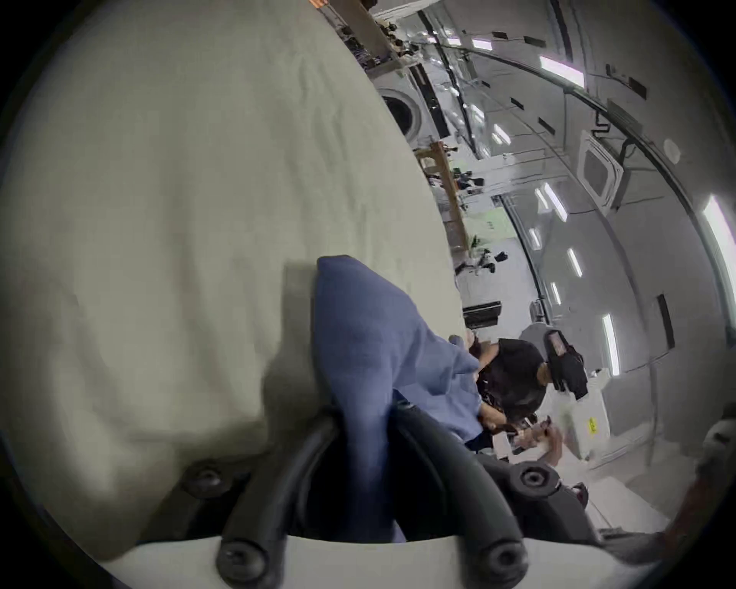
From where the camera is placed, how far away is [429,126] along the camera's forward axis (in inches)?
44.13

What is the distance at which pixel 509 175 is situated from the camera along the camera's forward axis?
528.8 centimetres

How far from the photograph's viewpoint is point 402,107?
102.5cm

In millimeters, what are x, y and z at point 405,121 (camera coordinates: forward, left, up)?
(1119, -241, 1134)

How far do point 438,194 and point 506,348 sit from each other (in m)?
4.143

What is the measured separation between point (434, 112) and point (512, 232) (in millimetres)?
4649

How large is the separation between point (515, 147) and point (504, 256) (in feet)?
15.901

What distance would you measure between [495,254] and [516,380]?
3860 millimetres

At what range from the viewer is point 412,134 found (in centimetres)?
119.4

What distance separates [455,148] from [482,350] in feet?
21.574

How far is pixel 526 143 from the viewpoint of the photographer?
4.829 meters

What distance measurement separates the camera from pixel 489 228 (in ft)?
15.808

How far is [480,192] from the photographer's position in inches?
237.02

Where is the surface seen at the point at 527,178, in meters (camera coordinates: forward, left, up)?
(5.165, -5.156, 3.790)

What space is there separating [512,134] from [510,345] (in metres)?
8.179

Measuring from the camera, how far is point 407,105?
3.274 ft

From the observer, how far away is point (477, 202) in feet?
20.297

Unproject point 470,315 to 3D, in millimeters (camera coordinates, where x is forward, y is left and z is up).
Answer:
(6376, -3198, -627)
